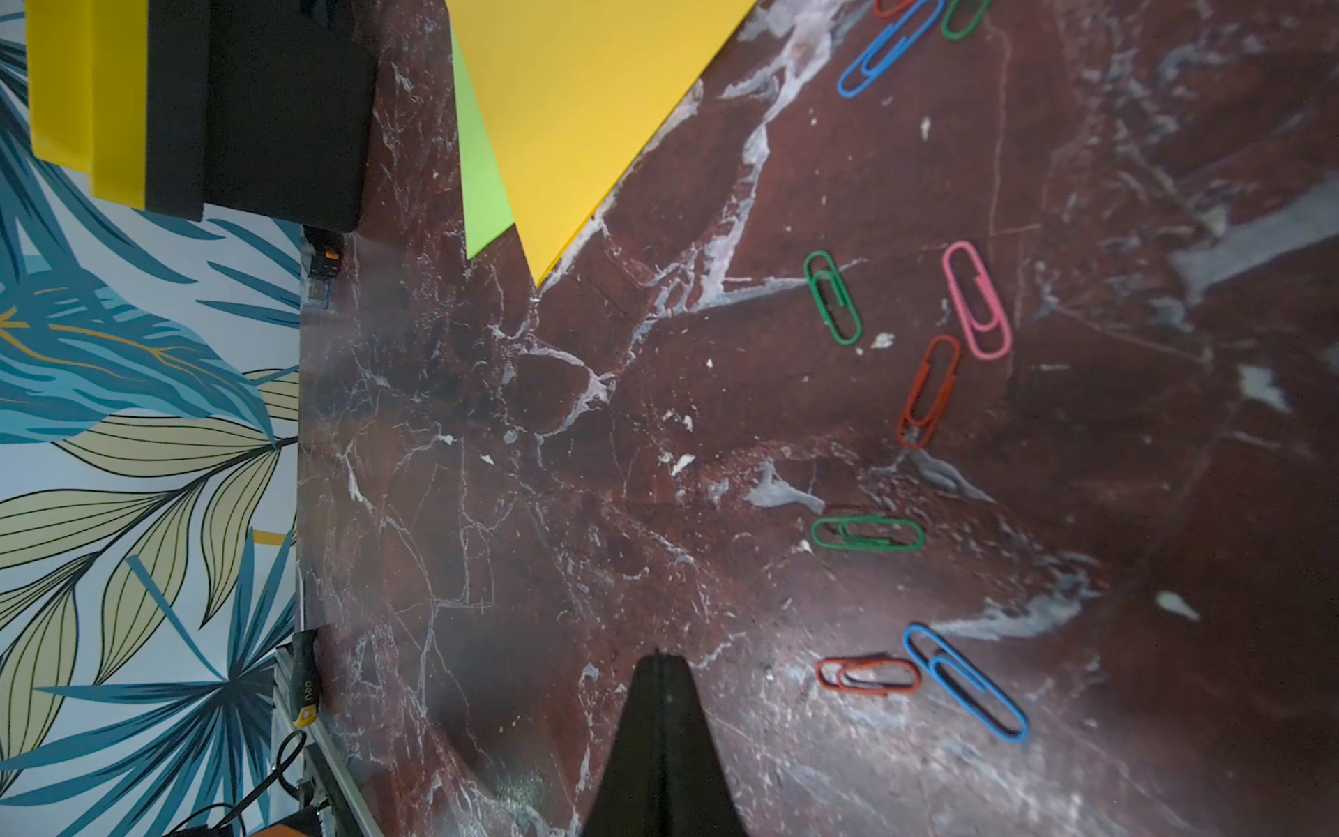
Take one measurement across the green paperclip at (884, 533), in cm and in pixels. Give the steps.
Physical size ≈ 3.0 cm
Opposite edges: (811, 533), (925, 533)
Size in pixels = 925 − 811 = 114 px
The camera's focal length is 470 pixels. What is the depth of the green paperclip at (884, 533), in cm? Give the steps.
Depth = focal length × physical size / size in pixels = 470 × 3.0 / 114 = 12.4 cm
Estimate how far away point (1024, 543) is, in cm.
10.7
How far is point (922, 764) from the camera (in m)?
0.120
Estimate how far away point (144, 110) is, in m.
0.309
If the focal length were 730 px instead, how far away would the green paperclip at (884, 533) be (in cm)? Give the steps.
Depth = focal length × physical size / size in pixels = 730 × 3.0 / 114 = 19.2 cm
